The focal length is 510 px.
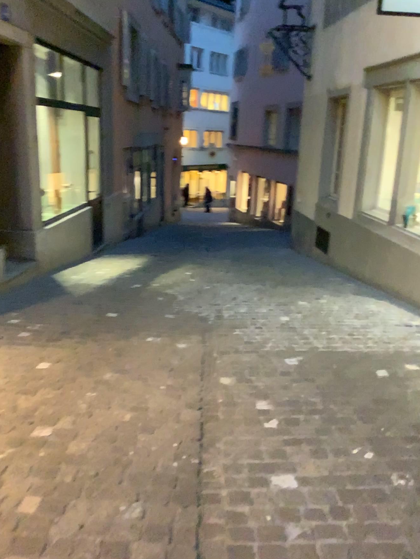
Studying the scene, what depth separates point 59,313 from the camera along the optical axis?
4.59 metres

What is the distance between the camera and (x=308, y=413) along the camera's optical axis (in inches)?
113

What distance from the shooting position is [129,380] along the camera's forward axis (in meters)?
3.18

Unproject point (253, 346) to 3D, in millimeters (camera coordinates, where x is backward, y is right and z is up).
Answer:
(-3980, 340, -526)

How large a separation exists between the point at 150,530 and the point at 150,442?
1.98ft

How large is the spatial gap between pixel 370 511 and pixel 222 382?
4.54ft

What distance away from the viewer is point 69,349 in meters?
3.66

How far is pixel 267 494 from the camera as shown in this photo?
2.12 m

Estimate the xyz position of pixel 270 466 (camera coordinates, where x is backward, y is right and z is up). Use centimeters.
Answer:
(-234, 27, -85)

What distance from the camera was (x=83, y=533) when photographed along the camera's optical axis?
183 cm

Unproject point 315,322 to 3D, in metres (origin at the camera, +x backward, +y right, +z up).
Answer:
(-4.66, 0.97, -0.40)

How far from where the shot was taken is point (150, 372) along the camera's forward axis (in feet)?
10.9

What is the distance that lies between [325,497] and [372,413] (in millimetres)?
883

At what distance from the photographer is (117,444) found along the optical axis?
241 centimetres

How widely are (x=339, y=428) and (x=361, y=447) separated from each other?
0.21 meters

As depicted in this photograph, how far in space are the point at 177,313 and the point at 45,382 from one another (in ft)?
6.50

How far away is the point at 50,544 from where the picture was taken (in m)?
1.75
